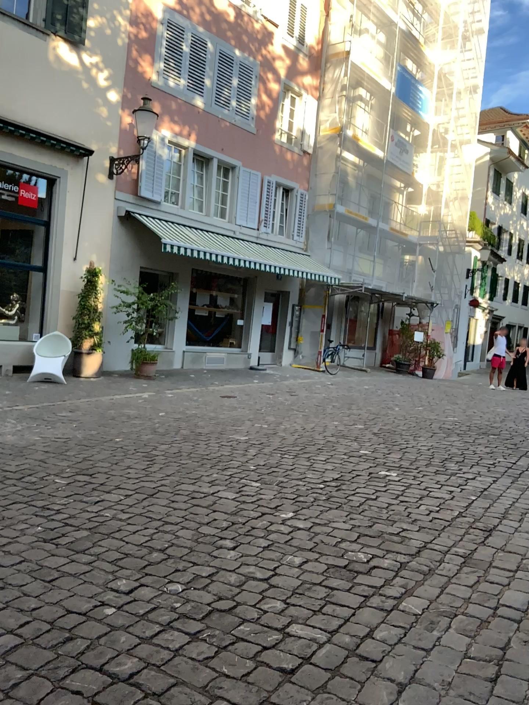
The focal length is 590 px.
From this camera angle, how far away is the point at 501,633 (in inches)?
91.2

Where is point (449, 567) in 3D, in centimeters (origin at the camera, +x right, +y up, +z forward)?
(92, -110, 291)

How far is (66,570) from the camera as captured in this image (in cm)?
279

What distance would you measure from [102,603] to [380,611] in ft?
3.82

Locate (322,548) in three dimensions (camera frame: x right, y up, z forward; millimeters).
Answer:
(311, -1075, 3121)

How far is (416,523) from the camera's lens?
11.5 feet

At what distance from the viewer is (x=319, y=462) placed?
15.9 ft

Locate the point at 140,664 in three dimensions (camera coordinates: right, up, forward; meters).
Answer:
(-0.43, -1.11, 2.06)

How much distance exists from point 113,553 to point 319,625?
117 cm

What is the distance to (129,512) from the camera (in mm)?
3594

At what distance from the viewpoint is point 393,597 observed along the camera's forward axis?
8.45 feet

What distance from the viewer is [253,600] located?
254 cm

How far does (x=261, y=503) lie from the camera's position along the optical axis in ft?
12.5

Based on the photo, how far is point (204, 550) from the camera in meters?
3.05
